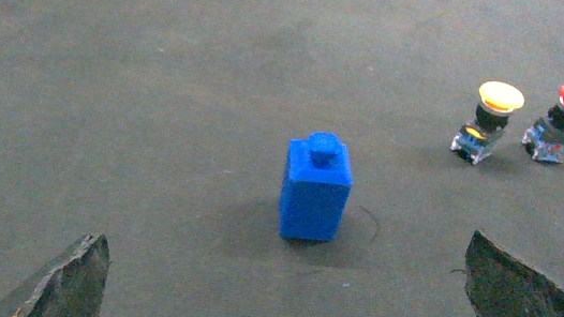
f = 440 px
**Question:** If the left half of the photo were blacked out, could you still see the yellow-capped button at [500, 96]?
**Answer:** Yes

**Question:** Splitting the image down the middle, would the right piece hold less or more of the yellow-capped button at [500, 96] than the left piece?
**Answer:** More

